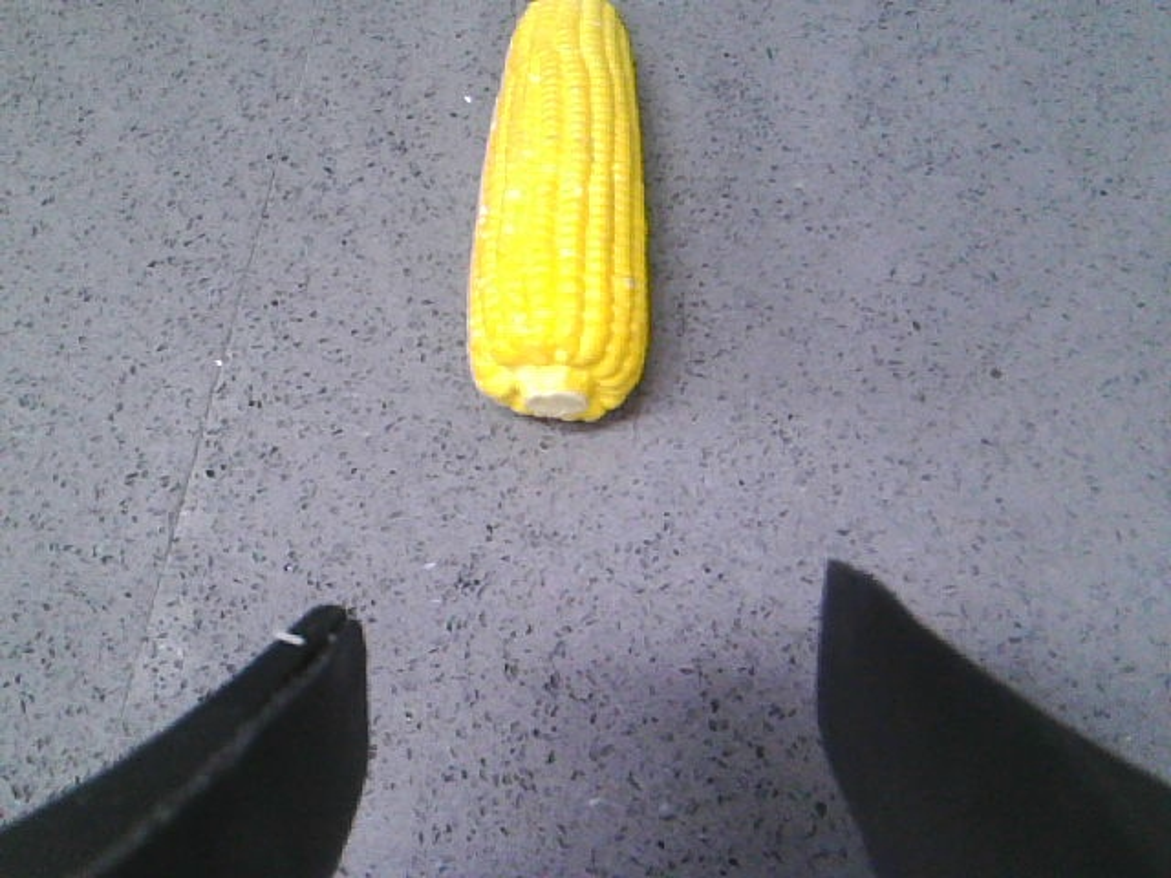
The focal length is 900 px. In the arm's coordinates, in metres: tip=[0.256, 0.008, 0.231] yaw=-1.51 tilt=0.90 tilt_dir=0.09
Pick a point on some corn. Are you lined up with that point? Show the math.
Corn: at (558, 302)
Going straight down, the gripper lands at: (624, 805)
Offset right in the picture: about -0.012 m
Offset up in the picture: about 0.117 m
Picture right, in the arm's axes = (cos(yaw), sin(yaw)) = (cos(-1.51), sin(-1.51)) = (0.061, -0.998)
Picture up, in the arm's axes = (-sin(yaw), cos(yaw)) = (0.998, 0.061)
Move = offset right * picture right + offset up * picture up = -0.012 * (0.061, -0.998) + 0.117 * (0.998, 0.061) = (0.116, 0.019) m
Goal = tip + move = (0.256, 0.008) + (0.116, 0.019) = (0.372, 0.027) m
Length of the move = sqrt(0.116^2 + 0.019^2) = 0.118 m
Lined up (within 0.02 m)? 0.118 >= 0.02, so no
